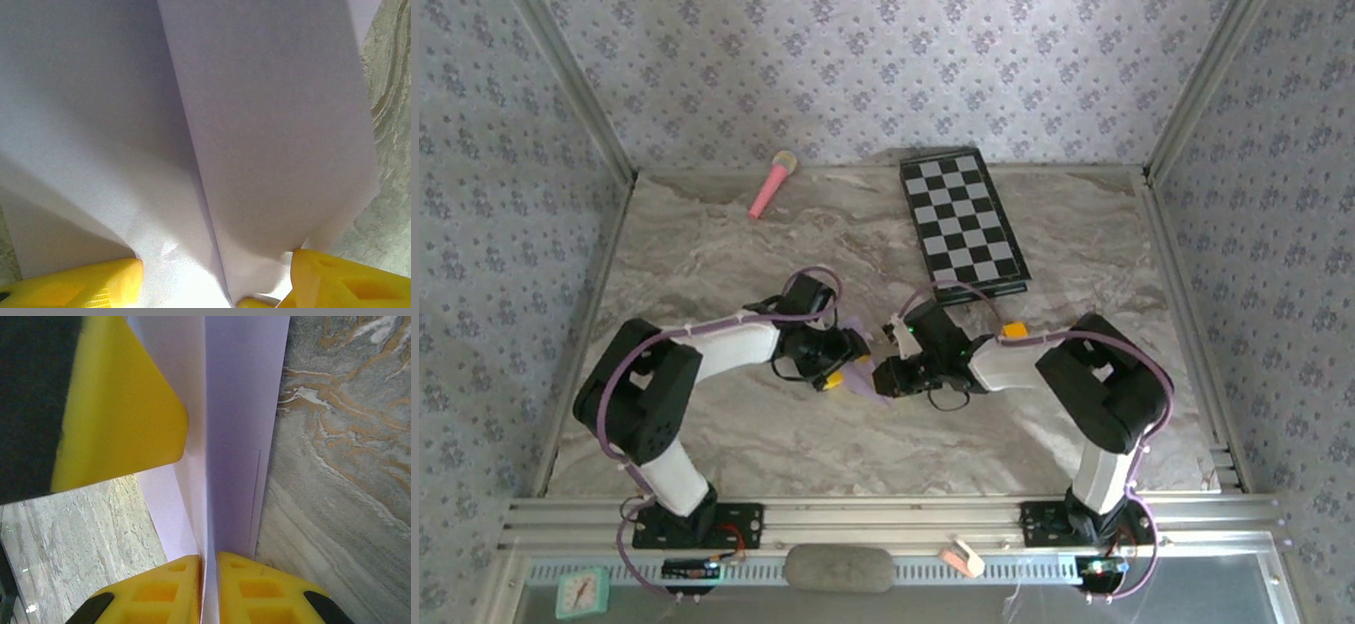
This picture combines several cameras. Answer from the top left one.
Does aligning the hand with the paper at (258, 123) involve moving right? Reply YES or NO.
YES
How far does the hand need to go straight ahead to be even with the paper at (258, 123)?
9 mm.
